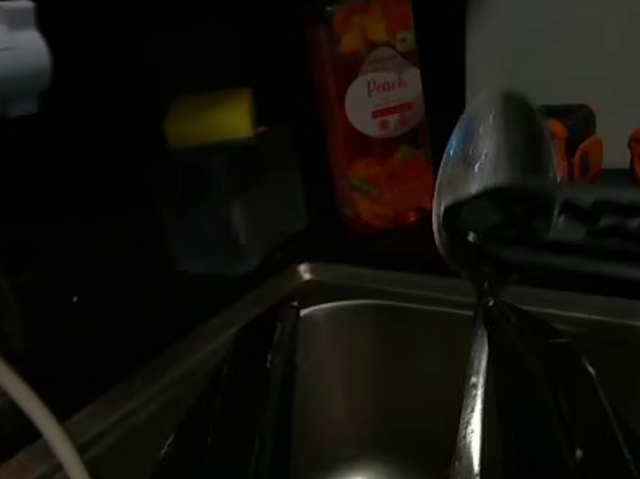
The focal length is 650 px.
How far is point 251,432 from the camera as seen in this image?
76 millimetres

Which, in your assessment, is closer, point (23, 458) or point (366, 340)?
point (23, 458)

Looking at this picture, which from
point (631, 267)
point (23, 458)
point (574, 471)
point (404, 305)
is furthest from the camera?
point (404, 305)

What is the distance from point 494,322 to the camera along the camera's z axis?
0.331ft

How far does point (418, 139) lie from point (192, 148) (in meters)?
0.20

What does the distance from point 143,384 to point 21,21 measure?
0.28 meters

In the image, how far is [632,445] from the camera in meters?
0.07

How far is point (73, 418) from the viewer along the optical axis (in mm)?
431

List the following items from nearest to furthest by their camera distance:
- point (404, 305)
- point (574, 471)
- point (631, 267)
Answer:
1. point (574, 471)
2. point (631, 267)
3. point (404, 305)

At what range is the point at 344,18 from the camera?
1.776ft

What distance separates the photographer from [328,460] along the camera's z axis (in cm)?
58.3

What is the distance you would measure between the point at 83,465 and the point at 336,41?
1.228ft

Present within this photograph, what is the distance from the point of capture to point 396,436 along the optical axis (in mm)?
578

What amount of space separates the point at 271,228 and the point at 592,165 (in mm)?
290

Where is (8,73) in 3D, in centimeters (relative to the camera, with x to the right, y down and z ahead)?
(-12.3, -6.6, 26.0)

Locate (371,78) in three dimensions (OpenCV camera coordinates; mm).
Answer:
(45, -139, 557)

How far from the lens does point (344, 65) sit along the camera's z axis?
1.805 ft

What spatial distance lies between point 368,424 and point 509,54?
16.33 inches

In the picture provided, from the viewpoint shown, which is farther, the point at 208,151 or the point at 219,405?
the point at 208,151

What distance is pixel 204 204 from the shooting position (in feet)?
1.81

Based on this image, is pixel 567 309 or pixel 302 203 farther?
pixel 302 203

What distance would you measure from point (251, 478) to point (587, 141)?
54.1 cm

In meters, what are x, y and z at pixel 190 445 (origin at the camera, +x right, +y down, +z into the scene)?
(-0.015, 0.024, 0.075)
